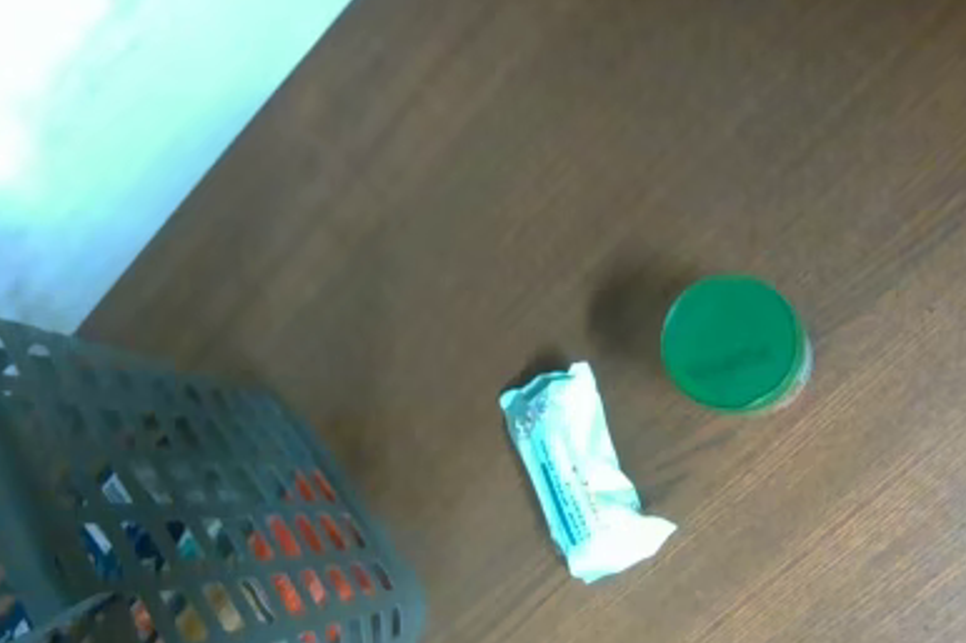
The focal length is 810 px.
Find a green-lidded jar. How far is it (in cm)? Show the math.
Position in the image: (734, 344)
Opposite edges: (661, 344), (809, 344)
Size in the image = 809 − 661 = 148 px
Actual size ≈ 7.0 cm
Depth = focal length × actual size ÷ size in the image = 810 × 7.0 ÷ 148 = 38.3 cm
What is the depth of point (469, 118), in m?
0.556
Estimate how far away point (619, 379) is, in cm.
49.5
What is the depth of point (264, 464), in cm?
47.2
